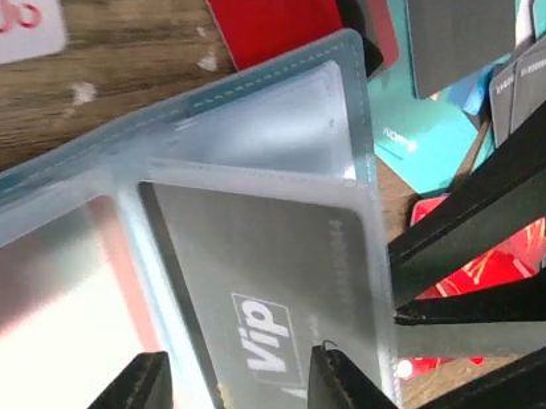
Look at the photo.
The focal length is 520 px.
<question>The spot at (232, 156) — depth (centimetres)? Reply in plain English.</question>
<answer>In this image, the depth of the spot at (232, 156) is roughly 12.9 centimetres.</answer>
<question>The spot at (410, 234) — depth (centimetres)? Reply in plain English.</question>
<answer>In this image, the depth of the spot at (410, 234) is roughly 10.9 centimetres.</answer>
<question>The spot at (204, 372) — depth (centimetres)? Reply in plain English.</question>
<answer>In this image, the depth of the spot at (204, 372) is roughly 14.2 centimetres.</answer>
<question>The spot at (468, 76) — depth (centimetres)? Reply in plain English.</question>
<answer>In this image, the depth of the spot at (468, 76) is roughly 19.3 centimetres.</answer>
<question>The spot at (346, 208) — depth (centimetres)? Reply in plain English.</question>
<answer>In this image, the depth of the spot at (346, 208) is roughly 8.8 centimetres.</answer>
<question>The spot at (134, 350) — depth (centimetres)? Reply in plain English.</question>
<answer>In this image, the depth of the spot at (134, 350) is roughly 12.4 centimetres.</answer>
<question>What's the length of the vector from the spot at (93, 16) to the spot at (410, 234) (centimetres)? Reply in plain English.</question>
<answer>distance from the spot at (93, 16) to the spot at (410, 234) is roughly 8.2 centimetres</answer>
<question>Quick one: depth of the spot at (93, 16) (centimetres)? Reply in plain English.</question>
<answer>The spot at (93, 16) is at a depth of 11.0 centimetres.</answer>
